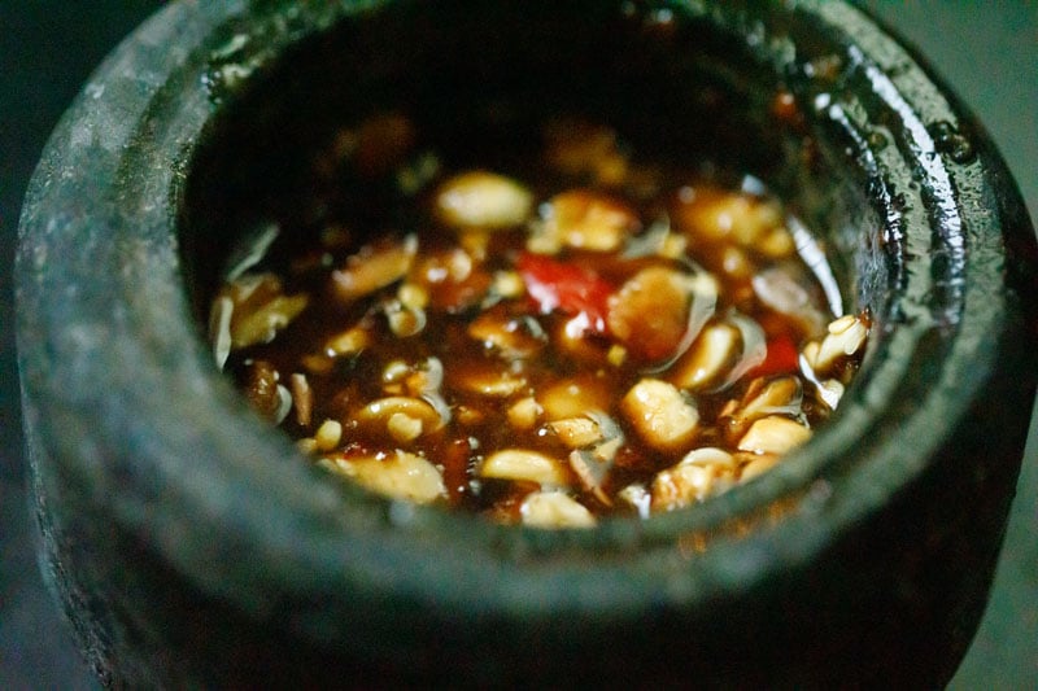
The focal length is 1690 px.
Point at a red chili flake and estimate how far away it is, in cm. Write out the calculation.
Position in the image: (566, 288)
Edges: (517, 262), (607, 311)
Span in pixels = √((607 − 517)² + (311 − 262)²) = 102 px
Physical span ≈ 1.5 cm
Distance = focal length × physical span / span in pixels = 1690 × 1.5 / 102 = 24.9 cm
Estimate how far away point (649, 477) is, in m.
0.221
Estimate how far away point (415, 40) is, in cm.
24.7
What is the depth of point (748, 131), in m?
0.255
